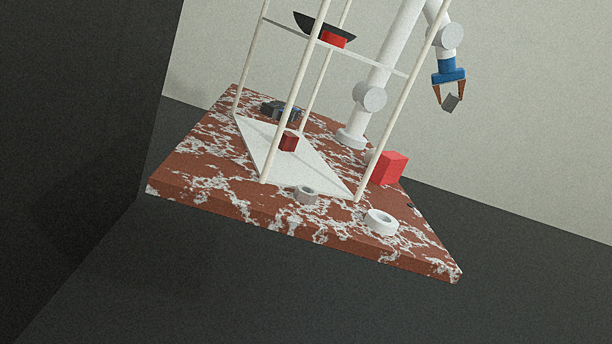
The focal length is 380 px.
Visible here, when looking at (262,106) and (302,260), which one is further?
(302,260)

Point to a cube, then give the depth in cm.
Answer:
[288,141], 90.3 cm

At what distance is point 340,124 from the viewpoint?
1508 mm

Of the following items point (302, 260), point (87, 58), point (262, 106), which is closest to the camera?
point (87, 58)

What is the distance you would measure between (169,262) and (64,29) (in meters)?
0.884

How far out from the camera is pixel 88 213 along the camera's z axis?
1121 millimetres

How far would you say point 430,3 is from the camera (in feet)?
3.630

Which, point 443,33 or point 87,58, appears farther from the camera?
point 443,33

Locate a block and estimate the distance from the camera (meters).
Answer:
(388,168), 0.942 meters

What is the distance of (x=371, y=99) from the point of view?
3.803 ft

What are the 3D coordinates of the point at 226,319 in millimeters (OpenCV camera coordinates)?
(-252, 466, 1208)

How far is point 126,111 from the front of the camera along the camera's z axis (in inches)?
45.40

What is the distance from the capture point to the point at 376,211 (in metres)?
0.731

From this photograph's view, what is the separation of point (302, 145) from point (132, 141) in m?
0.665

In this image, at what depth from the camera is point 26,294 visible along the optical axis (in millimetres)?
889

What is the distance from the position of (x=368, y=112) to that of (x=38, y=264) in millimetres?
962

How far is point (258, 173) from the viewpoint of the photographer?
73.6 cm

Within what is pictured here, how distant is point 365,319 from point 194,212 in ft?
2.825

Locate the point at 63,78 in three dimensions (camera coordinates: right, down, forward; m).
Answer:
(-0.469, -0.180, 0.737)

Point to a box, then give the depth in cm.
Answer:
[276,110], 118.2 cm
